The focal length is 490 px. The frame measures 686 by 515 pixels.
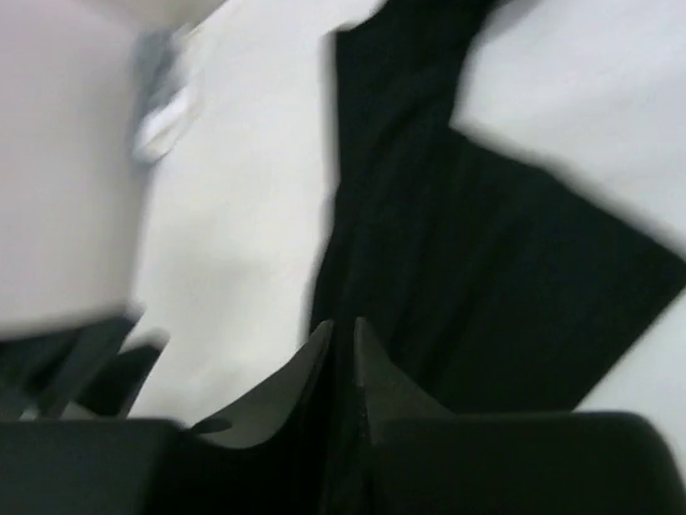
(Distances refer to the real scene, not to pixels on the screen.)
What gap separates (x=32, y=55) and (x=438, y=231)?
670mm

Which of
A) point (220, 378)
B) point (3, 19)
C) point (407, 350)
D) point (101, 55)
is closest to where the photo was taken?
point (407, 350)

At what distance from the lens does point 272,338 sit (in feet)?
1.43

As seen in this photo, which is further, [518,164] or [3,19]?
[3,19]

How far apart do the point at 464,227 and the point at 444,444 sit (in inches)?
11.24

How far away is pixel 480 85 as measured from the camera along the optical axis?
330 mm

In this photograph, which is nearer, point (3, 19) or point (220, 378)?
point (220, 378)

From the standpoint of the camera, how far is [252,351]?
17.83 inches

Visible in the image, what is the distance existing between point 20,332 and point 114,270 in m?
0.44

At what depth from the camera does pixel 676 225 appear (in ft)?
0.75

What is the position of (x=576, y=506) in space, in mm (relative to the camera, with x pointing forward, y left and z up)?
(29, -14, -15)

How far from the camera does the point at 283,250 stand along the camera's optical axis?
1.482 ft

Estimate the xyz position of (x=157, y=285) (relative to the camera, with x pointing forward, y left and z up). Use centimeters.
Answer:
(63.3, 23.7, -3.6)

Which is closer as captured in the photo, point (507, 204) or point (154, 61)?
point (507, 204)

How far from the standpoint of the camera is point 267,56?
1.822 ft

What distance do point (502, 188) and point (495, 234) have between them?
0.095ft

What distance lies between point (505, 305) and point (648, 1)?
0.18m

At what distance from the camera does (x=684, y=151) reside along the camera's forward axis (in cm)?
23.2

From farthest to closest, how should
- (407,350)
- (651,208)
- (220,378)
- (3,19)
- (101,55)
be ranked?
(101,55) → (3,19) → (220,378) → (407,350) → (651,208)

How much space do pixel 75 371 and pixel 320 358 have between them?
0.845 feet

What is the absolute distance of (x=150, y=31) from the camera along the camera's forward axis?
80.7 centimetres

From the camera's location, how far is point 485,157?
309 millimetres

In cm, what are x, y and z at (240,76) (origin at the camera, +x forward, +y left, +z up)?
(59.3, 12.2, 21.7)
